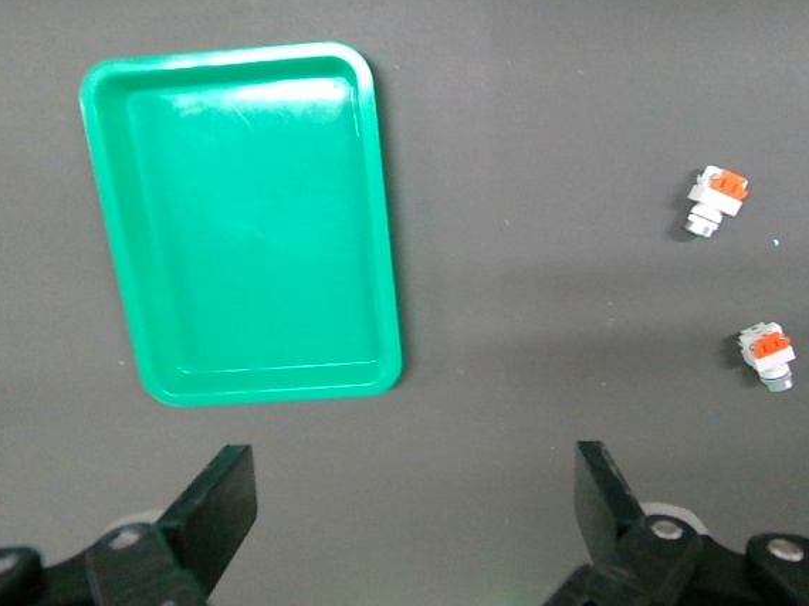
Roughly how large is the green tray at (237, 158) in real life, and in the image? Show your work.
True size ≈ 33.1 cm
Opposite edges: (223, 51), (258, 400)
Apparent size = √((258 - 223)² + (400 - 51)²) = 351 px
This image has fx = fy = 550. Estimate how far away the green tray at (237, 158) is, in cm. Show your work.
Distance = focal length · true size / apparent size = 550 · 33.1 / 351 = 51.9 cm
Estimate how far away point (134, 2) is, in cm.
49.2
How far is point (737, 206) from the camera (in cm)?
49.6
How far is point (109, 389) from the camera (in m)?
0.580
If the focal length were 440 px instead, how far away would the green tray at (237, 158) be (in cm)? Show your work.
Distance = focal length · true size / apparent size = 440 · 33.1 / 351 = 41.5 cm
